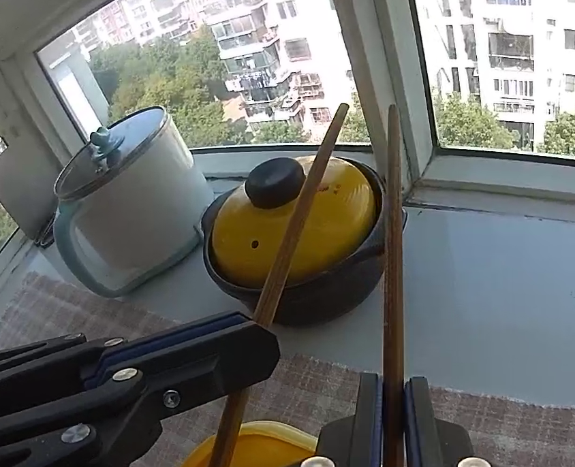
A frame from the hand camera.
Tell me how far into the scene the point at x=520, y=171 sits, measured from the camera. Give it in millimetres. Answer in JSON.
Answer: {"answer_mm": 380}
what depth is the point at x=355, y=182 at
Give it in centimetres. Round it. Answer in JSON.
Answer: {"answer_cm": 34}
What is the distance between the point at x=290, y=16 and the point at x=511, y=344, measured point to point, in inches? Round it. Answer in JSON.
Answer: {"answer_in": 15}
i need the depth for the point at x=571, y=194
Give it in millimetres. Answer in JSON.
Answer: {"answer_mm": 341}
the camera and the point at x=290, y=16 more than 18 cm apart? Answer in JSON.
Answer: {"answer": true}
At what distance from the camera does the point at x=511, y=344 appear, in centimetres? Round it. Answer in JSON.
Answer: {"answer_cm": 28}
